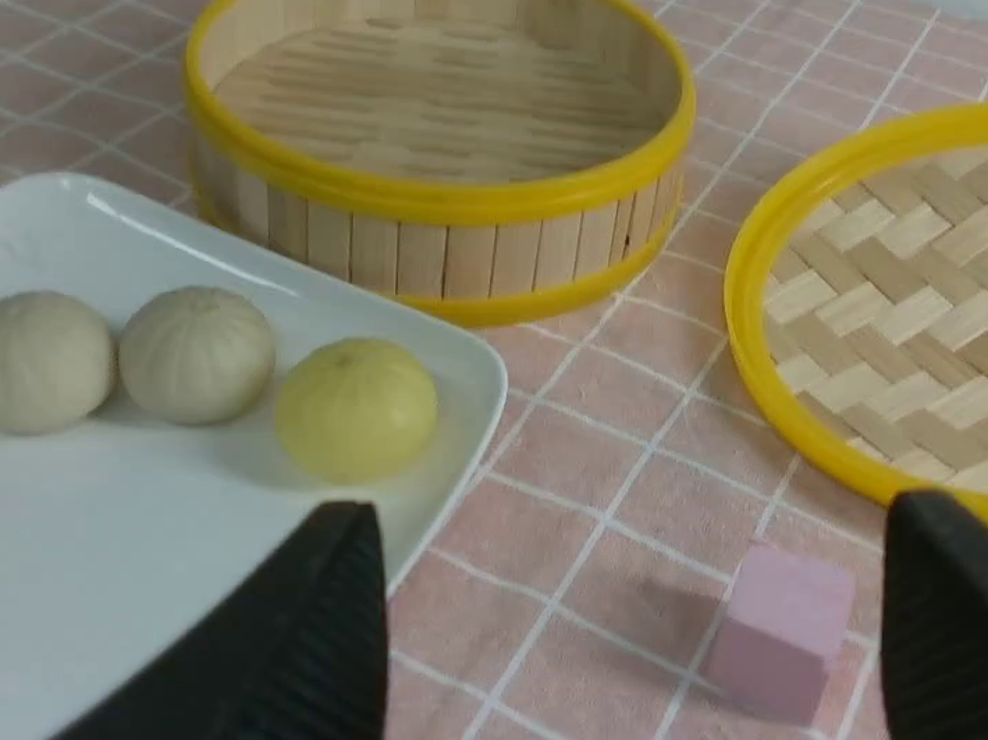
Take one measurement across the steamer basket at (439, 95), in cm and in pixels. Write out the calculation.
Real size ≈ 22.5 cm
Edges: (196, 26), (674, 211)
Size in the image = √((674 - 196)² + (211 - 26)²) = 513 px
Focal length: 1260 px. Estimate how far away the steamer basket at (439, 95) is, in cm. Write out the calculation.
Distance from the camera = focal length × real size / size in the image = 1260 × 22.5 / 513 = 55.3 cm
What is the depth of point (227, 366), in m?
0.43
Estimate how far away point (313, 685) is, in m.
0.09
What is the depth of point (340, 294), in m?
0.49
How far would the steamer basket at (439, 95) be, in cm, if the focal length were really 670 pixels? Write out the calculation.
Distance from the camera = focal length × real size / size in the image = 670 × 22.5 / 513 = 29.4 cm
